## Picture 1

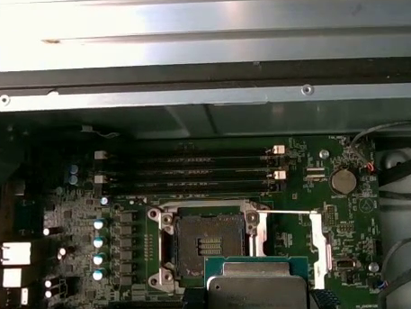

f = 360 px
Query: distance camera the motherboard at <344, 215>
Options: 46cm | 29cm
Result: 29cm
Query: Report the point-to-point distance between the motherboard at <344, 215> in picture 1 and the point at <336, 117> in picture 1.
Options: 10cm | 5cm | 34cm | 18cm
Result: 10cm
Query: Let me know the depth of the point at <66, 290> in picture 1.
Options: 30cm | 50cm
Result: 30cm
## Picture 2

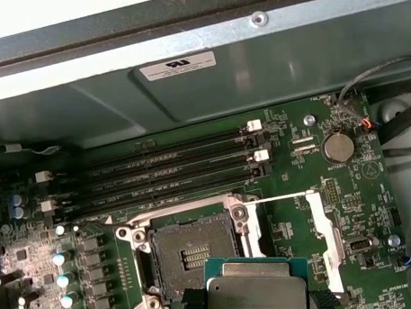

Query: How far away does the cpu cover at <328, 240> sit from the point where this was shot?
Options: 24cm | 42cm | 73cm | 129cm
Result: 24cm
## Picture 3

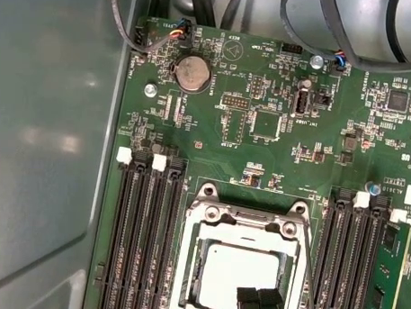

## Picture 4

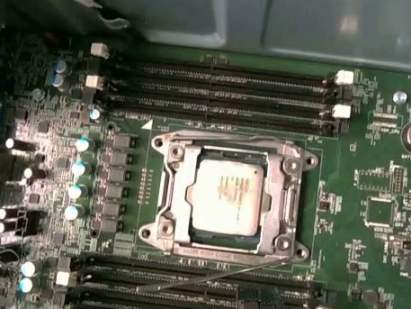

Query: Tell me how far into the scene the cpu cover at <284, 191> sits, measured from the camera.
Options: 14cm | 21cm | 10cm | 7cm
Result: 21cm
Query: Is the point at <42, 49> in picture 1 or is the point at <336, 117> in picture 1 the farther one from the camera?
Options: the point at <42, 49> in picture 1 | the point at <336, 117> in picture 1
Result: the point at <42, 49> in picture 1
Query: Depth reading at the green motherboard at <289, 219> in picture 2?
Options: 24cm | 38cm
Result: 24cm
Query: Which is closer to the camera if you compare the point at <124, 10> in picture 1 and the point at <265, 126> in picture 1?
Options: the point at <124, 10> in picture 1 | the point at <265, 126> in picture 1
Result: the point at <265, 126> in picture 1
